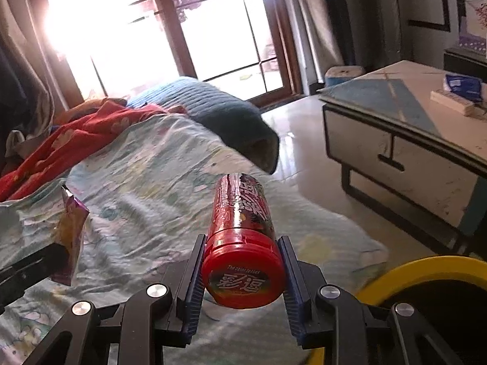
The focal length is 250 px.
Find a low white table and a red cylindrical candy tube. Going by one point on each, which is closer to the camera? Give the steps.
Low white table: at (431, 141), depth ≈ 51.3 cm
Red cylindrical candy tube: at (241, 229), depth ≈ 10.4 cm
Compare the depths: 10.4 < 51.3
Closer: red cylindrical candy tube
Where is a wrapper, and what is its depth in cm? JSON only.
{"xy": [69, 236], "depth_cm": 14.6}
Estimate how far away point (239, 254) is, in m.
0.090
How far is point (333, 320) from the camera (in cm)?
6.7
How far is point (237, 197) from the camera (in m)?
0.133
